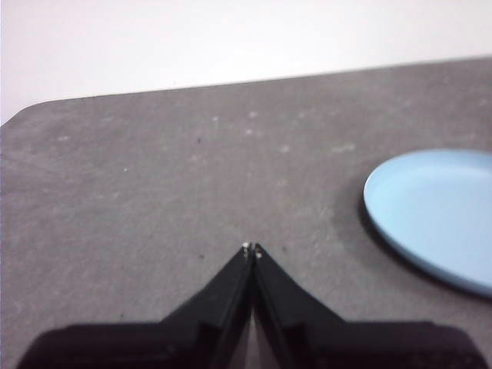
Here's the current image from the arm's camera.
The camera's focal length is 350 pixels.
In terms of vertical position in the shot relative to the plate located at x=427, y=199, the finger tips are further down.
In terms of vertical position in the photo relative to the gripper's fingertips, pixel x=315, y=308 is further down.
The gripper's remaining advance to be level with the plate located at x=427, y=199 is 0.209 metres.
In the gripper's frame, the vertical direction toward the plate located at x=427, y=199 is down.
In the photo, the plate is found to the right of the gripper.
